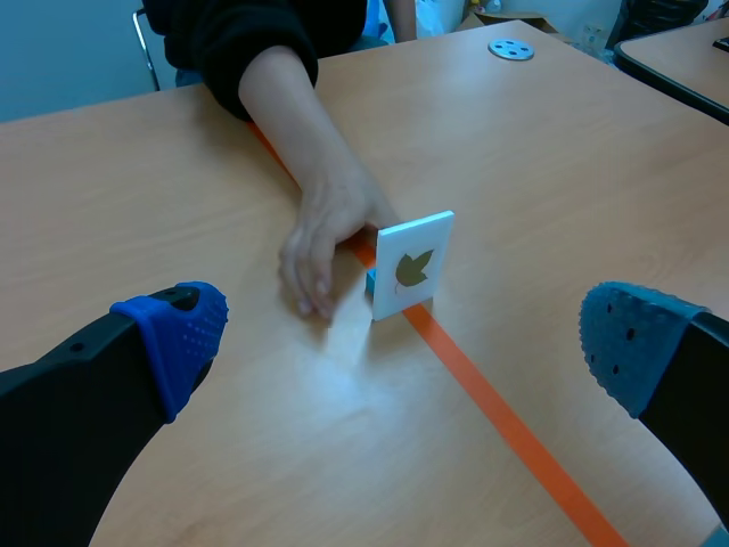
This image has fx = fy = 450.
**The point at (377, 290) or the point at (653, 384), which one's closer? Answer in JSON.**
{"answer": "point at (653, 384)"}

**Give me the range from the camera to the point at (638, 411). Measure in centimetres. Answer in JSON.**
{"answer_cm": 9.1}

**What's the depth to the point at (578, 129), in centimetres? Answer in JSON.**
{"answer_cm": 56.1}

